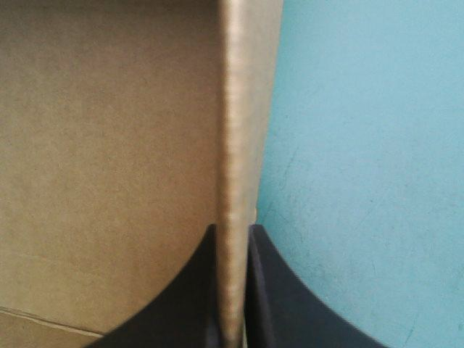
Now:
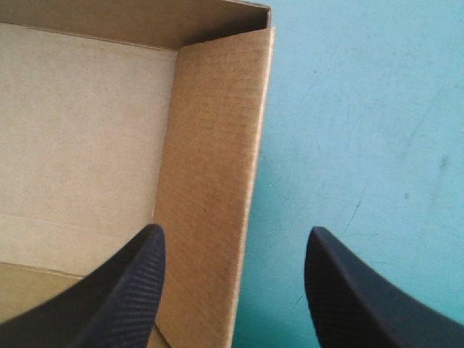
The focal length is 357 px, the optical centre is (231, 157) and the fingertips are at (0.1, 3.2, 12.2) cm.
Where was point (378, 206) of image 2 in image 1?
[431, 334]
